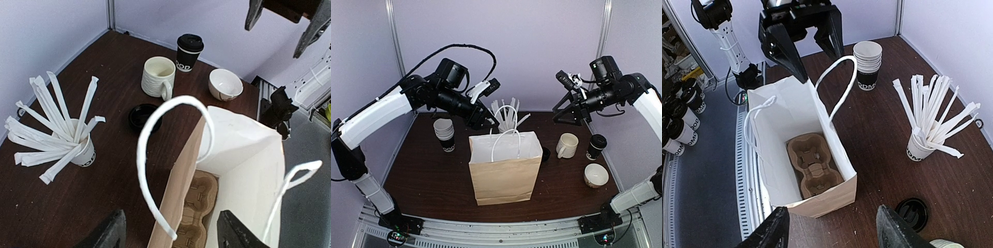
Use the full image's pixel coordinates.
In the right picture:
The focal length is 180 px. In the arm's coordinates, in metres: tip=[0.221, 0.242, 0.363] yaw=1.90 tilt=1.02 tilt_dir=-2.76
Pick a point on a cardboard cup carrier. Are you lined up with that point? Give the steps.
Cardboard cup carrier: at (814, 165)
Going straight down, the gripper lands at: (846, 226)
Gap right in the picture ≈ -0.072 m
Gap up in the picture ≈ 0.150 m
Picture right, in the arm's axes = (cos(yaw), sin(yaw)) = (cos(1.90), sin(1.90)) = (-0.323, 0.946)
Picture up, in the arm's axes = (-sin(yaw), cos(yaw)) = (-0.946, -0.323)
Move = gap right * picture right + gap up * picture up = -0.072 * (-0.323, 0.946) + 0.150 * (-0.946, -0.323) = (-0.119, -0.117) m
New position = tip + move = (0.221, 0.242) + (-0.119, -0.117) = (0.102, 0.125) m
Length of the move = sqrt((-0.119)^2 + (-0.117)^2) = 0.167 m
Lined up (within 0.02 m)? 0.167 >= 0.02, so no
